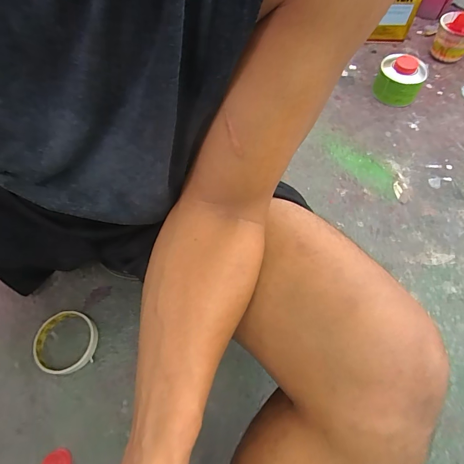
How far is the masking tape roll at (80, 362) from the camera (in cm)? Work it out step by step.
Edges: (32, 342), (98, 342)
Actual size ≈ 9.4 cm
Size in pixels = 98 − 32 = 66 px
Focal length ≈ 330 px
Distance from the camera = focal length × actual size / size in pixels = 330 × 9.4 / 66 = 47.0 cm
